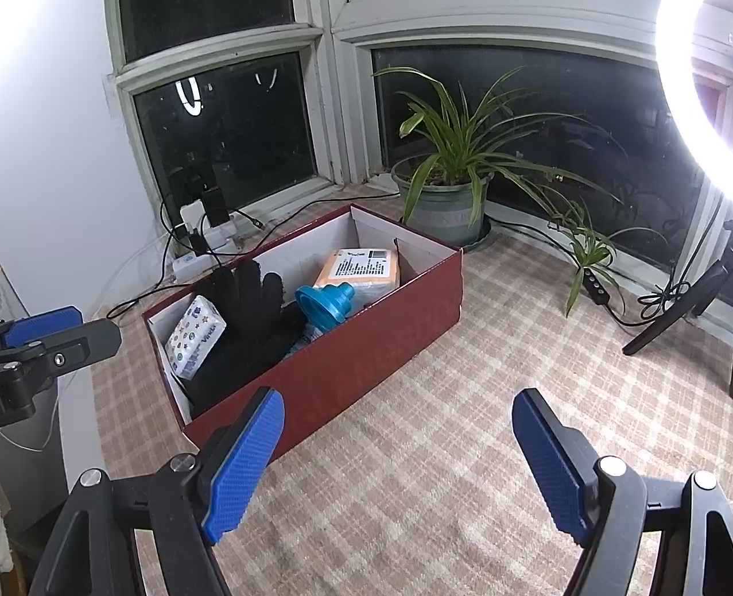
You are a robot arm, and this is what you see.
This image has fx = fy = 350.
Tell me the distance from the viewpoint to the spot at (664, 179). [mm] 357 millimetres
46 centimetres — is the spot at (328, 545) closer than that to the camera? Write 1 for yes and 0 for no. 1
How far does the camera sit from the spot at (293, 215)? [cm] 68.5 centimetres
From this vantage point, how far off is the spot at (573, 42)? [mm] 311 millimetres
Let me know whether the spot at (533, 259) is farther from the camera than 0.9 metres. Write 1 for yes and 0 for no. 0
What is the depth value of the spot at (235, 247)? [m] 0.588 metres
